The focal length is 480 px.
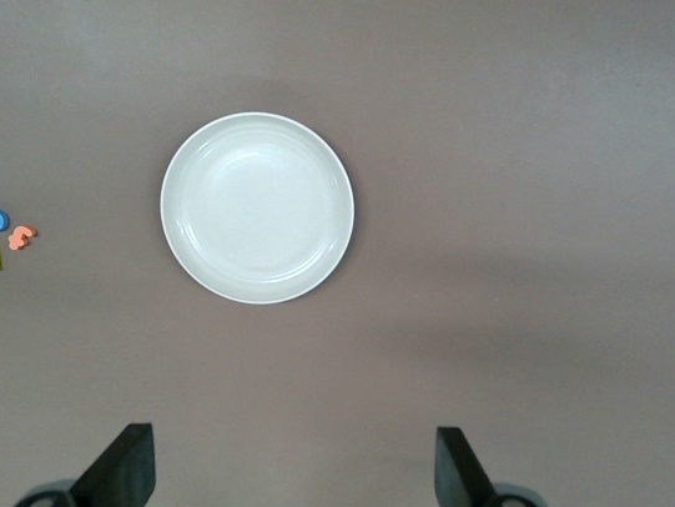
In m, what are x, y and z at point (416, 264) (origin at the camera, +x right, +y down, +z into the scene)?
(0.087, 0.012, 0.541)

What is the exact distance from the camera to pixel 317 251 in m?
0.525

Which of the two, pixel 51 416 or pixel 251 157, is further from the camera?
pixel 51 416

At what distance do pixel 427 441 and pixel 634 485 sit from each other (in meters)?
0.278

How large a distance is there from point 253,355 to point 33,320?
257mm

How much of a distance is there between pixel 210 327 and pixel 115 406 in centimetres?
15.9

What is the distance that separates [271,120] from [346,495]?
0.465 m

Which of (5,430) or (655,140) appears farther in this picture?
(5,430)

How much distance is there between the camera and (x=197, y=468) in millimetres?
597

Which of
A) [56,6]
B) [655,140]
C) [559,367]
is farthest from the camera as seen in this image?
[559,367]

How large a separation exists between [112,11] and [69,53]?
0.201ft

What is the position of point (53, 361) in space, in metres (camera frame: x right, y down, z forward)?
(-0.336, 0.127, 0.559)

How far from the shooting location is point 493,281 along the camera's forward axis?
0.548m

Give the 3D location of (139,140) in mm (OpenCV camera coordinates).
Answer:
(-208, -118, 503)

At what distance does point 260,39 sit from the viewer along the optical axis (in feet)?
1.587

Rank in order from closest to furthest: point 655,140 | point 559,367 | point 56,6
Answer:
point 56,6 < point 655,140 < point 559,367

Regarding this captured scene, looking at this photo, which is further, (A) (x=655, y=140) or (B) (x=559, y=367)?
(B) (x=559, y=367)

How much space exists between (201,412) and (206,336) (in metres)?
0.100

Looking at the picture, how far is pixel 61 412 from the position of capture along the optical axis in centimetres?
57.5

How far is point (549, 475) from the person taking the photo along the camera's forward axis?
607 mm

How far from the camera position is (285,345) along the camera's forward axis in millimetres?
560

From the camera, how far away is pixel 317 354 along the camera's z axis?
56.4cm

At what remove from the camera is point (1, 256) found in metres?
0.528
